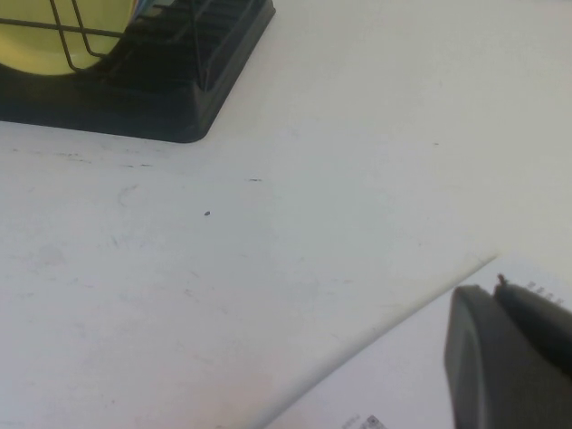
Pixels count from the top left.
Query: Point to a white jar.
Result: I don't see a white jar.
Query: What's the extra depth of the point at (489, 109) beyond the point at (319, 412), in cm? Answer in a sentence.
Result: Along the optical axis, the point at (489, 109) is offset behind the point at (319, 412) by 21.4 cm.
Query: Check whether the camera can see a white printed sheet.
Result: Yes
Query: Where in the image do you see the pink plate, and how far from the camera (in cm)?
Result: I don't see any pink plate in this image.
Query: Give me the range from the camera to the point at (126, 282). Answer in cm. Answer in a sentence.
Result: Measured from the camera, the point at (126, 282) is 29.8 cm away.
